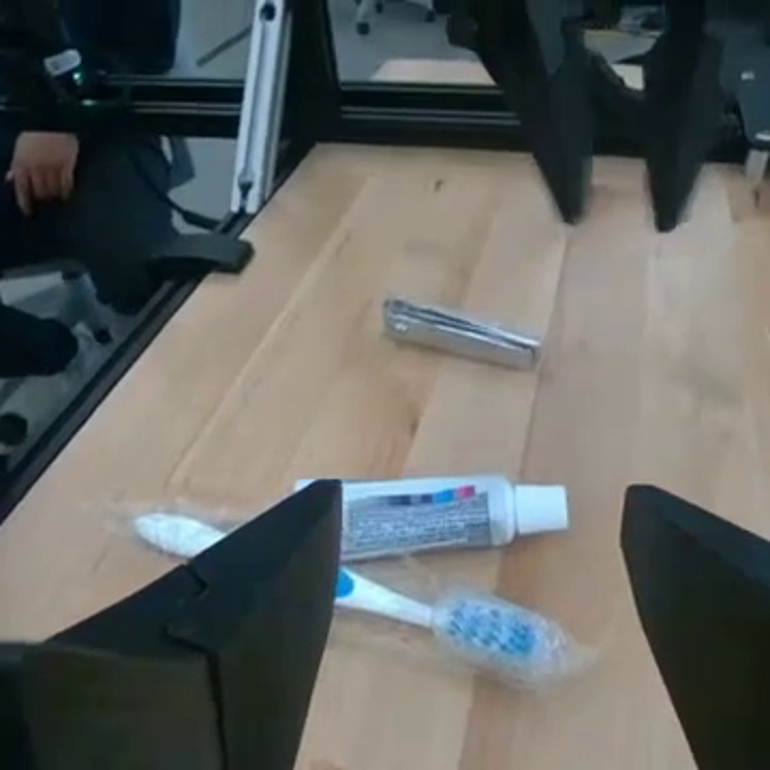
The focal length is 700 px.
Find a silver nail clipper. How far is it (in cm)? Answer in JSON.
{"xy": [458, 332], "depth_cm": 32.6}
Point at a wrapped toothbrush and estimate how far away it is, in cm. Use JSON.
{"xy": [394, 610], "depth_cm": 23.0}
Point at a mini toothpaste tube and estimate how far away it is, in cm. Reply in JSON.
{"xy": [428, 516], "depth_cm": 24.5}
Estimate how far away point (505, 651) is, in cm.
20.7
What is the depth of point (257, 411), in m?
0.309
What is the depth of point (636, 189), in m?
0.439
